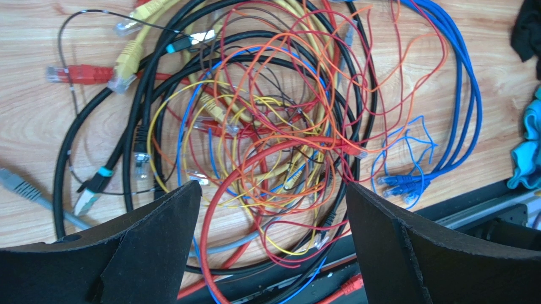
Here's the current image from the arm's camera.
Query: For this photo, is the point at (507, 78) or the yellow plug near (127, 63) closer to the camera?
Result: The yellow plug near (127, 63).
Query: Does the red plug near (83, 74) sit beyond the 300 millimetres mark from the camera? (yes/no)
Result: No.
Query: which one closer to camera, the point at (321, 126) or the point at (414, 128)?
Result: The point at (321, 126).
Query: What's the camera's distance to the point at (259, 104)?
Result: Roughly 271 millimetres.
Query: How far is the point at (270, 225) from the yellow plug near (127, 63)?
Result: Roughly 193 millimetres.
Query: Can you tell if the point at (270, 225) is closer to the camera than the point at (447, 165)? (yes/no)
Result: Yes.
